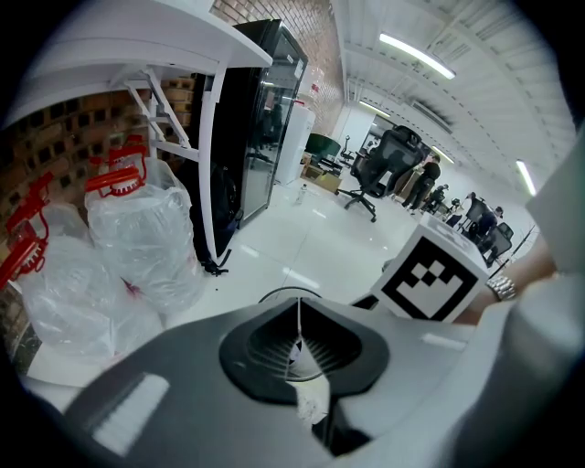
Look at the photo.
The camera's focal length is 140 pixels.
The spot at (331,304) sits 9.2 cm from the camera.
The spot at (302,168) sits 178.7 cm from the camera.
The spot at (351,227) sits 131.8 cm from the camera.
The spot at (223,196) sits 54.0 cm from the camera.
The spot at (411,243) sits 7.8 cm from the camera.
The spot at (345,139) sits 429.0 cm from the camera.
